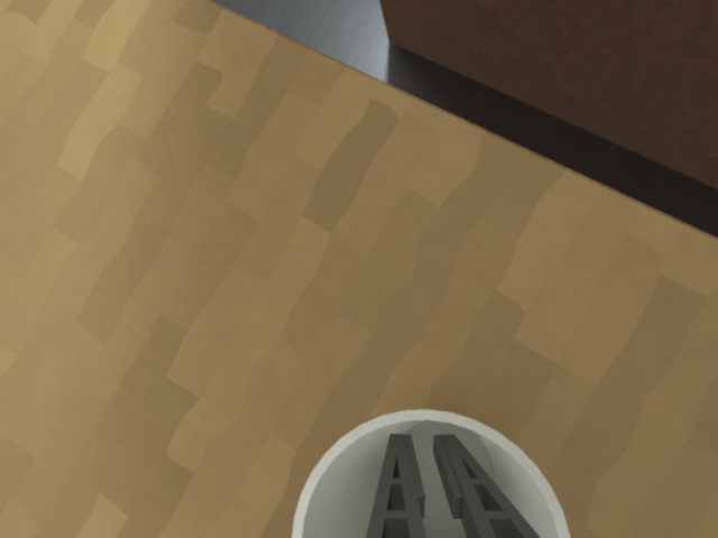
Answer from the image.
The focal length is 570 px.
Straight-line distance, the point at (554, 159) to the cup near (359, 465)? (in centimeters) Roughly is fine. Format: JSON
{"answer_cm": 92}

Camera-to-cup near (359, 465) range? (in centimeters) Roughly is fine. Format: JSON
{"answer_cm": 22}

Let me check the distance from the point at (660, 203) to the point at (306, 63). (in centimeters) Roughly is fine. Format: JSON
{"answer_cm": 86}

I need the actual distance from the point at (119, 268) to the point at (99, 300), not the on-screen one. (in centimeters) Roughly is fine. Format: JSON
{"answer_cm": 2}

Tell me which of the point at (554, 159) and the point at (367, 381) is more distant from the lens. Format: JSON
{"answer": "point at (554, 159)"}

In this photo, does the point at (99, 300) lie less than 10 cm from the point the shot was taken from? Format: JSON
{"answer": false}

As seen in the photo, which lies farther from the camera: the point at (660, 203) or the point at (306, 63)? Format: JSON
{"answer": "point at (660, 203)"}

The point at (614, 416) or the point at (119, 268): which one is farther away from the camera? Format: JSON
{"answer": "point at (119, 268)"}

